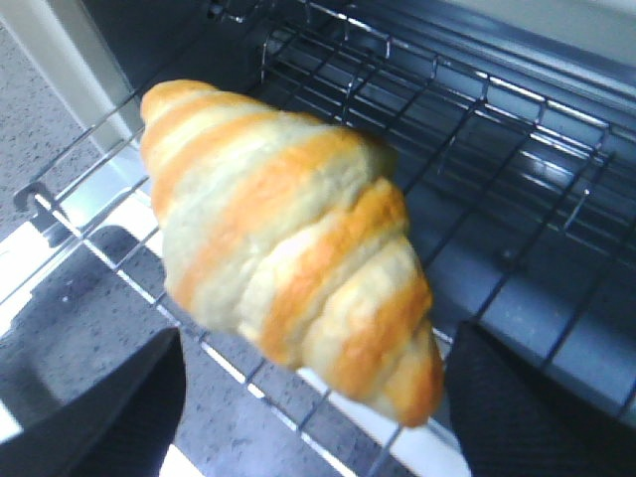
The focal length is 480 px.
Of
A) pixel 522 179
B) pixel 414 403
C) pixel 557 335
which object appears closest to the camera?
pixel 414 403

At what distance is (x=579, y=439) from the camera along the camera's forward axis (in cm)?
6.8

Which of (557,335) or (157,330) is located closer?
(557,335)

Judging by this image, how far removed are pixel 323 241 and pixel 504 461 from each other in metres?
0.067

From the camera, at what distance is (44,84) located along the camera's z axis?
368 millimetres

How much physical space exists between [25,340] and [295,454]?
6.08 inches

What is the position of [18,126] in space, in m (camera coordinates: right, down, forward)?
(-0.214, -0.072, 0.346)

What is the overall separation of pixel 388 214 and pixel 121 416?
0.281 ft

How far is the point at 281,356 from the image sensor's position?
13.6 cm

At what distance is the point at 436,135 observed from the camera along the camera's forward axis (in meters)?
0.263

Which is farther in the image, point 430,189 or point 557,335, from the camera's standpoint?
point 430,189

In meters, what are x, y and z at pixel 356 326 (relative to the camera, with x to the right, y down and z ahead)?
(0.009, 0.026, 0.129)

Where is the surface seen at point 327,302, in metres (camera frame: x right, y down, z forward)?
(0.001, 0.020, 0.132)

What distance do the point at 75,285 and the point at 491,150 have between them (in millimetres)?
236

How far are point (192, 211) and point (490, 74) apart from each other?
7.39 inches

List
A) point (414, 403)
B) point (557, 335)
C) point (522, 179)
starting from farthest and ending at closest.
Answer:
point (522, 179) → point (557, 335) → point (414, 403)

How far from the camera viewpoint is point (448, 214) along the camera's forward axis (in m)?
0.238

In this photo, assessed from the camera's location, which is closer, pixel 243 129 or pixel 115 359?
pixel 243 129

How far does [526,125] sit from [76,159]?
277 mm

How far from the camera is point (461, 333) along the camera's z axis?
106 millimetres

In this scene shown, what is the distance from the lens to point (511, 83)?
25.5 cm

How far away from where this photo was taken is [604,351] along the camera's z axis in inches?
7.79

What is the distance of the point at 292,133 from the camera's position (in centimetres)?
14.1
